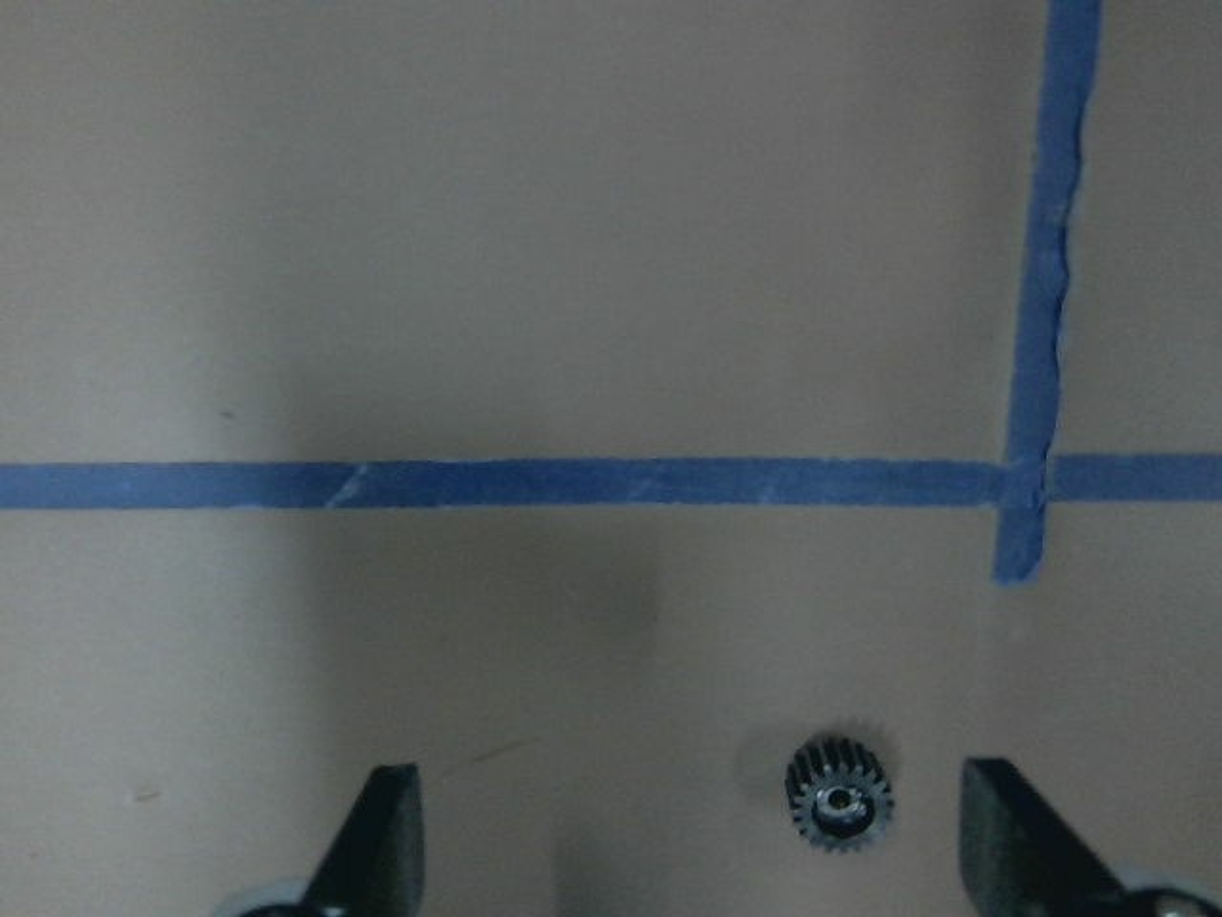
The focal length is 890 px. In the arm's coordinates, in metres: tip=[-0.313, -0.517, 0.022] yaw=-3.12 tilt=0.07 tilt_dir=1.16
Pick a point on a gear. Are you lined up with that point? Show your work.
Gear: at (837, 788)
Going straight down, the gripper lands at: (678, 697)
Offset right in the image ≈ 0.034 m
Offset up in the image ≈ -0.019 m
Image right, in the arm's axes = (cos(yaw), sin(yaw)) = (cos(-3.12), sin(-3.12)) = (-1.000, -0.022)
Image up, in the arm's axes = (-sin(yaw), cos(yaw)) = (0.022, -1.000)
Move = offset right × image right + offset up × image up = 0.034 × (-1.000, -0.022) + (-0.019) × (0.022, -1.000) = (-0.034, 0.018) m
Goal = tip + move = (-0.313, -0.517) + (-0.034, 0.018) = (-0.347, -0.499) m
Length of the move = √((-0.034)² + 0.018²) = 0.038 m
Lined up (within 0.02 m)? 0.038 ≥ 0.02, so no
